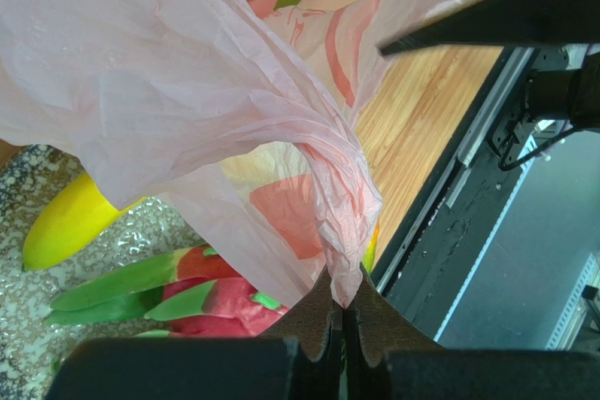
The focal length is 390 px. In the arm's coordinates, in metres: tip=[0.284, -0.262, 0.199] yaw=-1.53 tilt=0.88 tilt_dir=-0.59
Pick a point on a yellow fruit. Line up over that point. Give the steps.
Yellow fruit: at (79, 213)
Where the gripper would land: (203, 203)
Error right in the image ≈ -0.082 m
Error up in the image ≈ 0.006 m (measured parallel to the ground, though from here the point appears below the landing spot)
Image right, in the arm's axes = (cos(yaw), sin(yaw)) = (cos(-1.53), sin(-1.53)) = (0.041, -0.999)
Image up, in the arm's axes = (-sin(yaw), cos(yaw)) = (0.999, 0.041)
Move = error right · image right + error up · image up = -0.082 · (0.041, -0.999) + 0.006 · (0.999, 0.041) = (0.003, 0.082) m
New position = tip + move = (0.284, -0.262) + (0.003, 0.082) = (0.287, -0.180) m
Distance to move = √(0.003² + 0.082²) = 0.082 m
Lined up to begin with (within 0.02 m)? 0.082 ≥ 0.02, so no
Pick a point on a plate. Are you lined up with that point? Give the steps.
Plate: at (15, 345)
Where the gripper would land: (203, 203)
Error right in the image ≈ -0.122 m
Error up in the image ≈ -0.075 m
Image right, in the arm's axes = (cos(yaw), sin(yaw)) = (cos(-1.53), sin(-1.53)) = (0.041, -0.999)
Image up, in the arm's axes = (-sin(yaw), cos(yaw)) = (0.999, 0.041)
Move = error right · image right + error up · image up = -0.122 · (0.041, -0.999) + (-0.075) · (0.999, 0.041) = (-0.080, 0.119) m
New position = tip + move = (0.284, -0.262) + (-0.080, 0.119) = (0.204, -0.143) m
Distance to move = √((-0.080)² + 0.119²) = 0.143 m
Lined up (within 0.02 m)? 0.143 ≥ 0.02, so no
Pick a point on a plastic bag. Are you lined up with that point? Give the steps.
Plastic bag: at (170, 88)
Where the gripper would land: (203, 203)
Error right in the image ≈ -0.049 m
Error up in the image ≈ 0.066 m
Image right, in the arm's axes = (cos(yaw), sin(yaw)) = (cos(-1.53), sin(-1.53)) = (0.041, -0.999)
Image up, in the arm's axes = (-sin(yaw), cos(yaw)) = (0.999, 0.041)
Move = error right · image right + error up · image up = -0.049 · (0.041, -0.999) + 0.066 · (0.999, 0.041) = (0.064, 0.052) m
New position = tip + move = (0.284, -0.262) + (0.064, 0.052) = (0.348, -0.210) m
Distance to move = √(0.064² + 0.052²) = 0.082 m
Lined up (within 0.02 m)? 0.082 ≥ 0.02, so no
